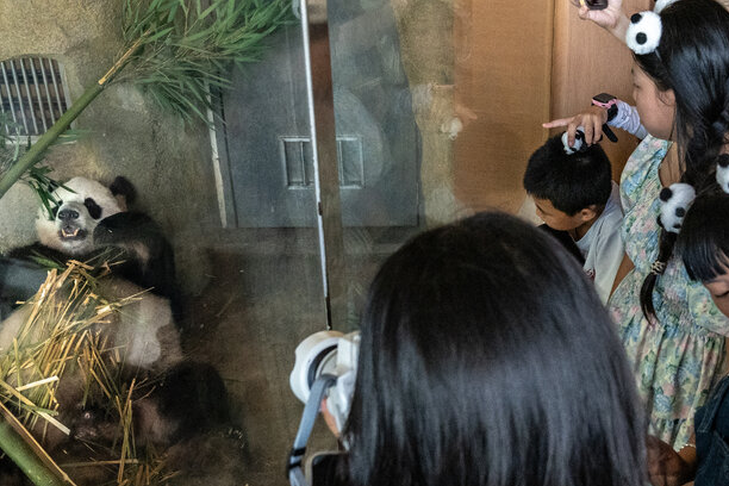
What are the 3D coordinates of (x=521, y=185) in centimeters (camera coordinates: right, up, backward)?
(41, 15, -230)

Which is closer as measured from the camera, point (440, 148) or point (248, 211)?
point (248, 211)

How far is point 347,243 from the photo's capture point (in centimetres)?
164

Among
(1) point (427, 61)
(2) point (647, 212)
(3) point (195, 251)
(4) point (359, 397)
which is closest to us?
(4) point (359, 397)

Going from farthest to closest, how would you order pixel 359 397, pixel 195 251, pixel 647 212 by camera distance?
pixel 647 212 > pixel 195 251 > pixel 359 397

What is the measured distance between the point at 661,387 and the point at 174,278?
97 cm

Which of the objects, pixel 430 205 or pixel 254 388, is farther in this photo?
pixel 430 205

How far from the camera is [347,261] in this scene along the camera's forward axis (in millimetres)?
1657

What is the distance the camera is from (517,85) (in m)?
2.24

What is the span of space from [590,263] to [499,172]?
46 centimetres

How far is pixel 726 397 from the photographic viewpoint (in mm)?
1150

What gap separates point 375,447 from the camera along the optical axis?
63 centimetres

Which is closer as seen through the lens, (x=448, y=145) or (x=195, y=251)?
(x=195, y=251)

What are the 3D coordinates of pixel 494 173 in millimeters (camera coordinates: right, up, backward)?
(335, 178, -2231)

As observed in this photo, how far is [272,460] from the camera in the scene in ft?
4.41

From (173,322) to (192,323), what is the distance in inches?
2.1

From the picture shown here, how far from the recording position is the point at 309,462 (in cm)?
81

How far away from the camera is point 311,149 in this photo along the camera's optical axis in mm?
1406

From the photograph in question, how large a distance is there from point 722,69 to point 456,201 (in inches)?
29.6

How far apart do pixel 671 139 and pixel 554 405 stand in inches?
45.0

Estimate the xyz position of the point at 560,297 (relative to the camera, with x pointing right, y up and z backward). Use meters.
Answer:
(0.14, -0.04, -0.61)

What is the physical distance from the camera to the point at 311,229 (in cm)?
148

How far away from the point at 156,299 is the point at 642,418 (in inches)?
23.6
